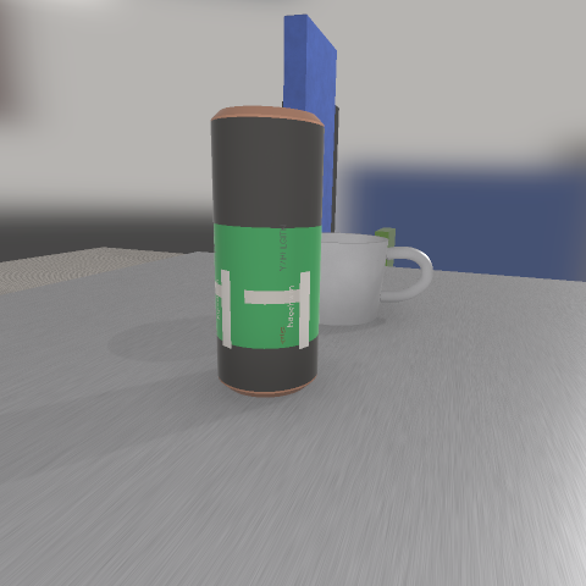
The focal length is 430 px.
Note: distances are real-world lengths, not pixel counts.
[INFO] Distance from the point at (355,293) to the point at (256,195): 15.4 centimetres
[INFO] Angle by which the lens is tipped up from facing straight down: 77°
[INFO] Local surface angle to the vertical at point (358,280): 5°
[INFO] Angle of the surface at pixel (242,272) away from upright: 0°
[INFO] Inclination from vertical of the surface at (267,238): 0°
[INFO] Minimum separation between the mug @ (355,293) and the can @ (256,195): 7.2 centimetres
